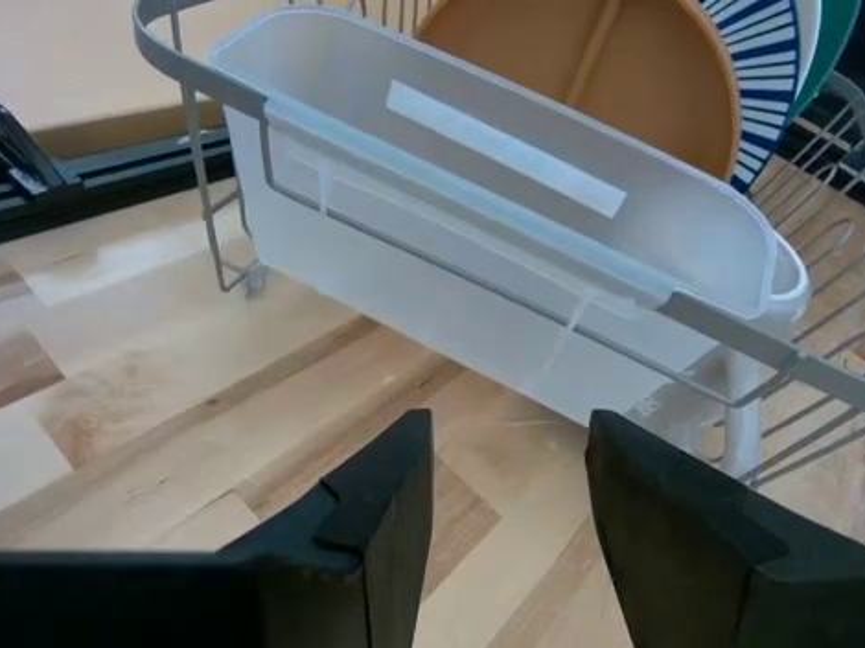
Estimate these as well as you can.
[request] The gripper needs to line up with the round brown plate at (626,57); what side-to-side move does that take, in millimeters?
[reply] 77 to the right
[request] The gripper needs to line up with the blue-and-white striped plate at (764,91); what side-to-side move does that take, in millimeters?
[reply] 168 to the right
[request] Guess how far the round brown plate at (626,57) is from the lens. Measure in millimeters.
[reply] 282
[request] How far should the fingers shift up or down, in the wrist frame, to be in line with the blue-and-white striped plate at (764,91), in millimeters?
[reply] 73 up
[request] To aim at the round brown plate at (626,57), must I shift up or down in what my camera sees?
[reply] up
[request] Find the depth of the blue-and-white striped plate at (764,91). Measure in millimeters.
[reply] 328
